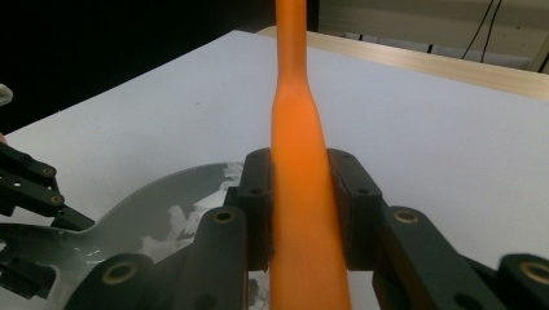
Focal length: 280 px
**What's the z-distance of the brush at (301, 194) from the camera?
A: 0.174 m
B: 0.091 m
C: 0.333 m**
B: 0.091 m

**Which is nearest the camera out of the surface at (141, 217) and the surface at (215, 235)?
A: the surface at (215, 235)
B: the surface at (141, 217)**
A: the surface at (215, 235)

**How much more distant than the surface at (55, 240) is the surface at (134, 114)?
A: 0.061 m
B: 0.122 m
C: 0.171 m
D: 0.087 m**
C: 0.171 m

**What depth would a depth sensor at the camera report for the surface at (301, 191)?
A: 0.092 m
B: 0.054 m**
A: 0.092 m

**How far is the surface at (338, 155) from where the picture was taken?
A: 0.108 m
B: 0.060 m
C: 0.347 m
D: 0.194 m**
A: 0.108 m

